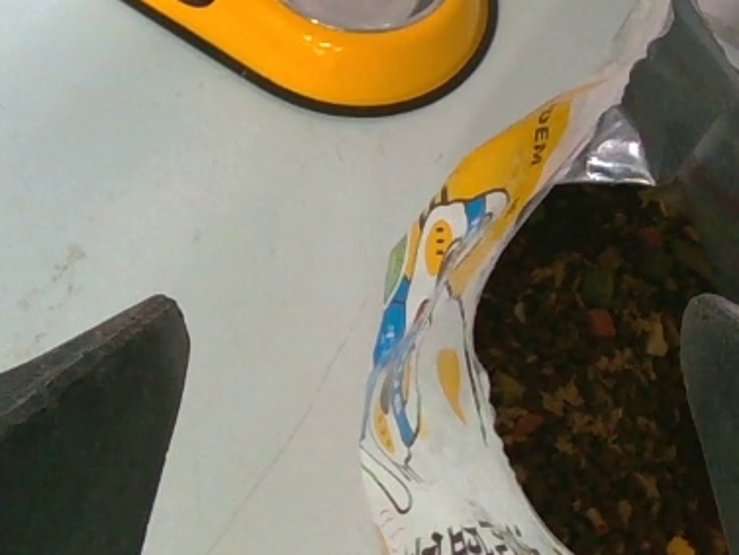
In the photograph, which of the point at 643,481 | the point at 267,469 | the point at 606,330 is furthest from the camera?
the point at 267,469

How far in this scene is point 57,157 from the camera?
0.540 metres

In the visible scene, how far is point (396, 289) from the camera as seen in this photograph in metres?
0.376

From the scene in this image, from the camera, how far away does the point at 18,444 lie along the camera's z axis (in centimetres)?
9.7

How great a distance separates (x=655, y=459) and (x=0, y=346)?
1.172 feet

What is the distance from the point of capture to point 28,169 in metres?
0.535

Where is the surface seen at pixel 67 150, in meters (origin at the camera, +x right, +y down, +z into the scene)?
(-0.189, -0.081, 0.542)

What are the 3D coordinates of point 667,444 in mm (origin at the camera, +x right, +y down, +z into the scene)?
(129, 72, 361)

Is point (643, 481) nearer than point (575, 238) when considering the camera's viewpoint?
Yes

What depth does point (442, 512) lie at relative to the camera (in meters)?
0.319

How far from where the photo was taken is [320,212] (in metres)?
0.543

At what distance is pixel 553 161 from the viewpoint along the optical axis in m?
0.241

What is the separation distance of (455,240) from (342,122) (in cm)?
26.3

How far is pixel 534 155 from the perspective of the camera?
269 mm

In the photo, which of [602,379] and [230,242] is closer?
[602,379]

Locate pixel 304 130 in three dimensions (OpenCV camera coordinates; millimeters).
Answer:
(-42, -99, 565)

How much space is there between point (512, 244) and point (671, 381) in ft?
0.312

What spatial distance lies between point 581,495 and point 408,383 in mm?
107

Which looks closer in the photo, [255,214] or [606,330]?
[606,330]

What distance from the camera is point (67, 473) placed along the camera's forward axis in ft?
0.356

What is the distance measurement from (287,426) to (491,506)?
255 mm

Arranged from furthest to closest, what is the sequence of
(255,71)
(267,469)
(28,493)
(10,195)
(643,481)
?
(255,71) > (10,195) > (267,469) > (643,481) > (28,493)

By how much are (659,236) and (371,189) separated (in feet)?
0.708
